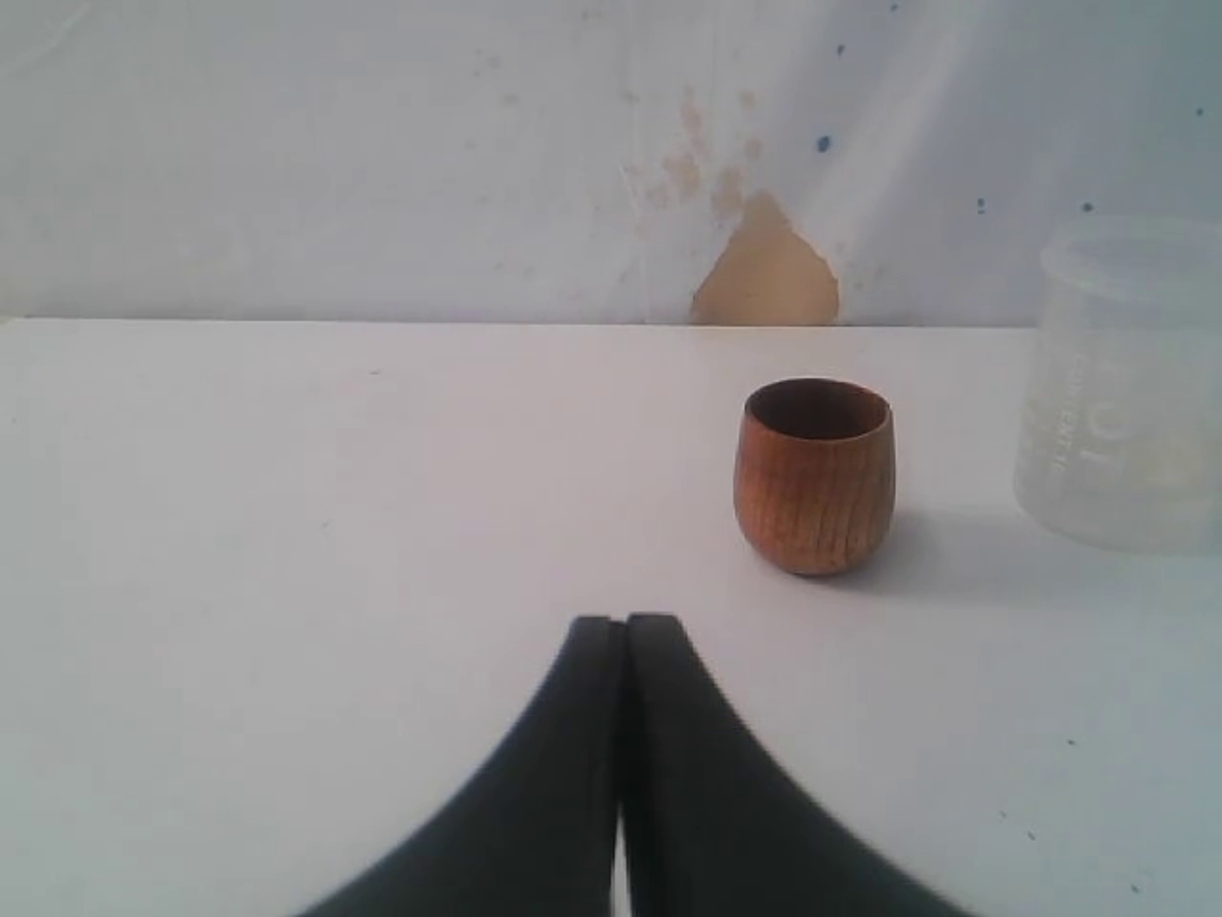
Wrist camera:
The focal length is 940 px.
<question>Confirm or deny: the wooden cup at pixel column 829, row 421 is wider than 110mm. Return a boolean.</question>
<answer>false</answer>
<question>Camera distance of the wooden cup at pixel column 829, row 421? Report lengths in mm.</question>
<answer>465</answer>
